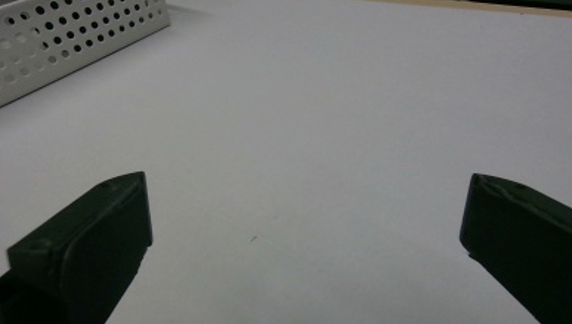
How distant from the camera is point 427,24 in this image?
372 millimetres

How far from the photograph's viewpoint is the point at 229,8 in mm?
472

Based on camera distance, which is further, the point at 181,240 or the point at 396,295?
the point at 181,240

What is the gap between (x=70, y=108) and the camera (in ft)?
1.01

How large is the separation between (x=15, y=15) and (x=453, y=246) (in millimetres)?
418

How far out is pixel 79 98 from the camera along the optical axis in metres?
0.32

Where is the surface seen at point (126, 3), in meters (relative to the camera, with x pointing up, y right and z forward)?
(0.193, -0.195, 0.383)

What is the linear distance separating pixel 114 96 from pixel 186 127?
108 millimetres

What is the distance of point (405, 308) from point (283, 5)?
0.43 m

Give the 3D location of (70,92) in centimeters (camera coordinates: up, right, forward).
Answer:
(7.4, -23.0, 33.2)

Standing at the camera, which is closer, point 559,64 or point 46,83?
point 559,64

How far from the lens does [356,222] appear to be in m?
0.19

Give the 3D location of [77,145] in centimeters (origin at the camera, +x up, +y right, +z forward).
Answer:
(1.4, -17.7, 26.5)

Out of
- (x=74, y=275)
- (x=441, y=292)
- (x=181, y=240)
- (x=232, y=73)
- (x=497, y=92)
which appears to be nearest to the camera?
(x=74, y=275)

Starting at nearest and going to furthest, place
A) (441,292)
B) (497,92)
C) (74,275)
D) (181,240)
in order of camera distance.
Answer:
(74,275)
(441,292)
(181,240)
(497,92)

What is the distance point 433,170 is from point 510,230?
14.3 centimetres

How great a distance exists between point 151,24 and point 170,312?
384 millimetres

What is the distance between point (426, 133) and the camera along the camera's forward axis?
0.24m

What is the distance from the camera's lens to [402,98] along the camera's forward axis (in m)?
0.27

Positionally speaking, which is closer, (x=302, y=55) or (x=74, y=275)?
(x=74, y=275)

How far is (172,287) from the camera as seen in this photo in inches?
6.68

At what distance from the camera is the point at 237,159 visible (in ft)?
0.78

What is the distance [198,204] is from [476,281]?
16.2 cm
